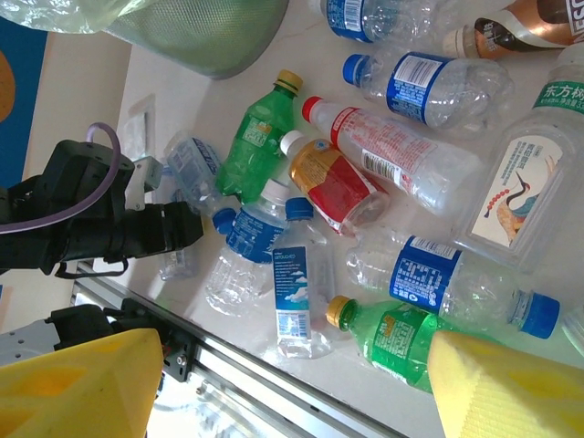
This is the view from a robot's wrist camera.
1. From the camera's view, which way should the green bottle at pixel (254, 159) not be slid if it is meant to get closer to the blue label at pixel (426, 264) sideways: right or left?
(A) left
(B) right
(A) left
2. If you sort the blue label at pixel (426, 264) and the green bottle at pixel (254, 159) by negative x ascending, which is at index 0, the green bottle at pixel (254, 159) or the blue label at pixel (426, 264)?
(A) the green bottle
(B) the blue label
(B) the blue label
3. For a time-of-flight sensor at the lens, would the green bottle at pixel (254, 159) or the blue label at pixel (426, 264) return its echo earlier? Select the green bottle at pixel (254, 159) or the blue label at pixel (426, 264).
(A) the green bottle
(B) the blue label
(B) the blue label
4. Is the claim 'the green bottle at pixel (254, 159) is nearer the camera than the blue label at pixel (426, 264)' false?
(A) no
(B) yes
(B) yes
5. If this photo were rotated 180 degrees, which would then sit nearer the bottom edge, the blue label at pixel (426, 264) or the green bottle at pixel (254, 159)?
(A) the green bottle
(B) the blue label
(A) the green bottle
